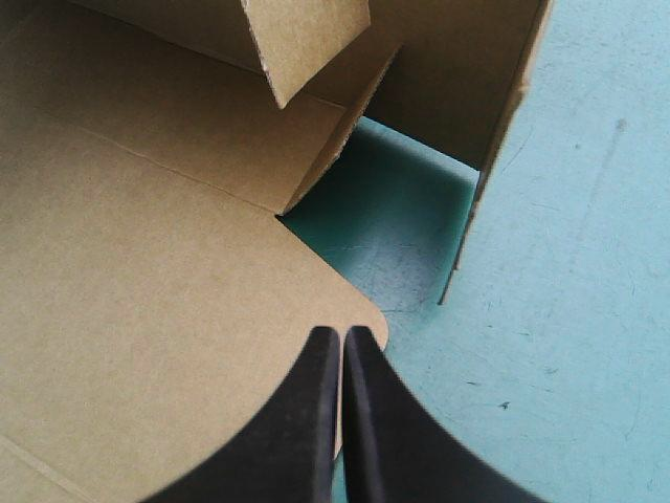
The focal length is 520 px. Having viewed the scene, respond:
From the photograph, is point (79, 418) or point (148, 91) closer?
point (79, 418)

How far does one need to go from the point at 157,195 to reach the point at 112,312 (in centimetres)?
8.0

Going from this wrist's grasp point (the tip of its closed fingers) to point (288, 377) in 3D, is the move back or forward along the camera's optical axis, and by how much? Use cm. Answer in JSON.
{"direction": "back", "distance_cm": 2.9}

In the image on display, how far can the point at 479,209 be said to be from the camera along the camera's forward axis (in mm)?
330

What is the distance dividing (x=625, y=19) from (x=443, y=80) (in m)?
0.22

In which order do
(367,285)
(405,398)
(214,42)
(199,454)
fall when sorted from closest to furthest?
(405,398) < (199,454) < (367,285) < (214,42)

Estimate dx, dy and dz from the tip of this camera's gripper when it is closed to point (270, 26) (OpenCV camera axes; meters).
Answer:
(-0.027, -0.113, 0.087)

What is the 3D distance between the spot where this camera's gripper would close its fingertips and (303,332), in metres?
0.17

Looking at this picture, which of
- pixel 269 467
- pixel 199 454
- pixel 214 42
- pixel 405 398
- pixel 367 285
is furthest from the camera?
pixel 214 42

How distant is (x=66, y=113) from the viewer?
1.200 ft

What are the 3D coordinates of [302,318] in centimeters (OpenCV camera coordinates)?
(-1.8, 5.2, 29.8)

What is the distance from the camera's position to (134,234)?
32.3 cm

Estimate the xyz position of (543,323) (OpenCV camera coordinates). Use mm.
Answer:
(120, 55, 296)

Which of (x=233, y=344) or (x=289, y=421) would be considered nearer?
(x=289, y=421)

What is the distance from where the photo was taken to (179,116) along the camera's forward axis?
365 mm

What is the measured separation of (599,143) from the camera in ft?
1.15

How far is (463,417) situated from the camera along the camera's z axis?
274 millimetres

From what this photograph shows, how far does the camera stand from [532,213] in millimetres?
328

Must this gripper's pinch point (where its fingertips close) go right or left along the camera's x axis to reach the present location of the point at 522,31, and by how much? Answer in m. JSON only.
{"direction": "right", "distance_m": 0.081}

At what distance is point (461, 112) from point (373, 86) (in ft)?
0.17

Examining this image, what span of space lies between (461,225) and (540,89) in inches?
5.07

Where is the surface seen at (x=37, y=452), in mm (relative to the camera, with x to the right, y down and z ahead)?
(-153, 116, 268)

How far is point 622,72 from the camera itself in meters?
0.38

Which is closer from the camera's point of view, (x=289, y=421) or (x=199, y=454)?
(x=289, y=421)

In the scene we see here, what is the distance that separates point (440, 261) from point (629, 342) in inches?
4.38

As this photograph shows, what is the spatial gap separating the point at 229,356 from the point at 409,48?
0.634ft

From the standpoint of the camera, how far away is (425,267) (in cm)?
31.3
